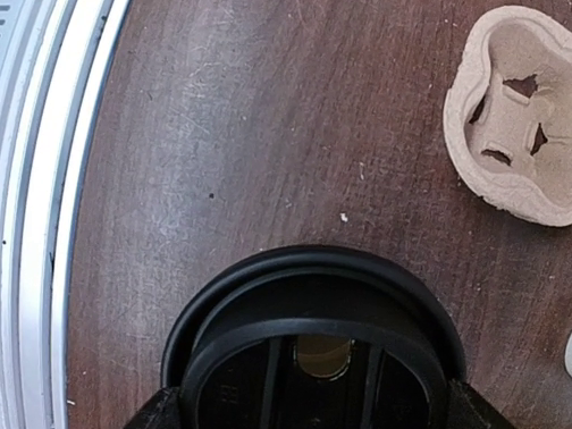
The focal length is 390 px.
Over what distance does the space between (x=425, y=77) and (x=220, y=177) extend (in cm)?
12.7

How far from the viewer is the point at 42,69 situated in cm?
20.3

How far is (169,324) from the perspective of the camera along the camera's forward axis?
0.705ft

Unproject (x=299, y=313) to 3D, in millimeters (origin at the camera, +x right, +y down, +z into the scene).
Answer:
(3, 21, 81)

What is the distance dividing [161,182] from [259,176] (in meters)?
0.06

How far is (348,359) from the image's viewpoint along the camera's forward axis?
91 millimetres

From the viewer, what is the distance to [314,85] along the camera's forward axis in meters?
0.20

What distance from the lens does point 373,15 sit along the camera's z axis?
195mm

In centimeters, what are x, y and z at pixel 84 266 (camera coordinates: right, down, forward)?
(-12.4, 3.2, 21.4)

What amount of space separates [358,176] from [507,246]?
102mm

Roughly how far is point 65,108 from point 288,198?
0.489ft

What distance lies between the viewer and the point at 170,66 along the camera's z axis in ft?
0.66

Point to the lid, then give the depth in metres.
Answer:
(314, 389), 0.092 metres

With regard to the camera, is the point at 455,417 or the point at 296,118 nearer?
the point at 455,417

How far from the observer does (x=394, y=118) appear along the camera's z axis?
20.0 centimetres

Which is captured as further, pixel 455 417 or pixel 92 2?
pixel 92 2

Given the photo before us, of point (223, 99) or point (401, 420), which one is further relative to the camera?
point (223, 99)

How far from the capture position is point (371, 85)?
199 mm
